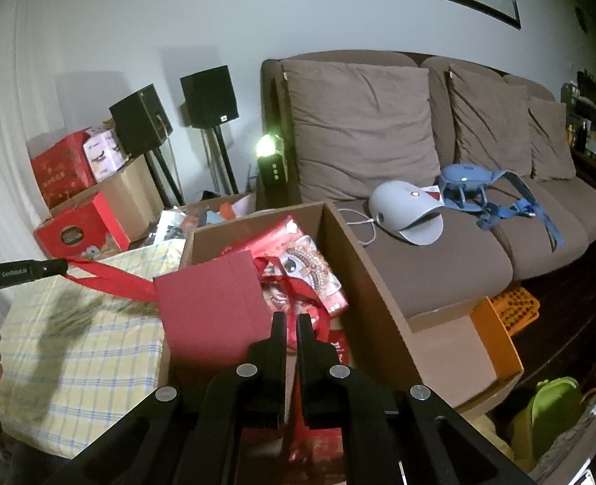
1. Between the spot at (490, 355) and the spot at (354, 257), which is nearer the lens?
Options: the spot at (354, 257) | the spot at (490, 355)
the spot at (354, 257)
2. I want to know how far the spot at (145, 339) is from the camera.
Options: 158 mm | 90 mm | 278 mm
278 mm
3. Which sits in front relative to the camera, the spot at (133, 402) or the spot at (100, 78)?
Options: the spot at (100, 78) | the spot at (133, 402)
the spot at (133, 402)
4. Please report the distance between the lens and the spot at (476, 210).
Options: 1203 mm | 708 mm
708 mm
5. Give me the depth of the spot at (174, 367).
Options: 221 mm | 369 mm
221 mm
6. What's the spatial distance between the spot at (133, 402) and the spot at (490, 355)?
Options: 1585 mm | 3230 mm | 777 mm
777 mm
